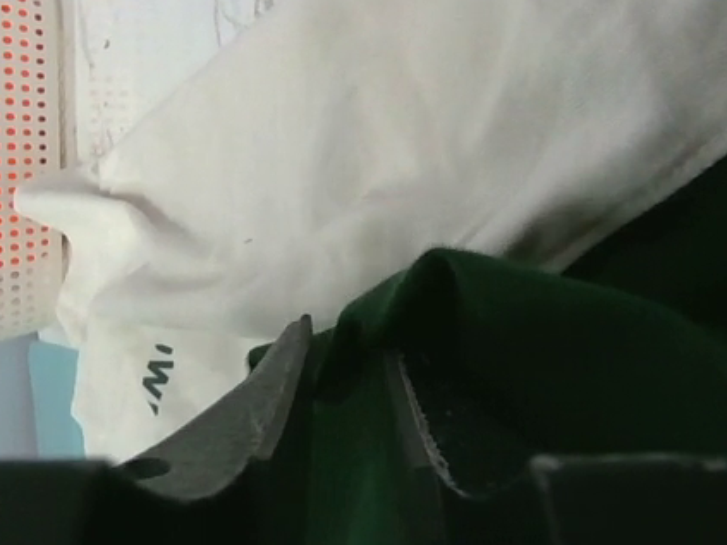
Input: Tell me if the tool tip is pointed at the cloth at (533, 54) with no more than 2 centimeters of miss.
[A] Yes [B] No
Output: B
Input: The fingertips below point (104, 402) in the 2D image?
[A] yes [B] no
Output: B
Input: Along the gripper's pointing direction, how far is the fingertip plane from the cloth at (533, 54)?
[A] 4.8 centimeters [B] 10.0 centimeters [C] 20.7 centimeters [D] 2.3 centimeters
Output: A
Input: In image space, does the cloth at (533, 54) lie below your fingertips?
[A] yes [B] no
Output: B
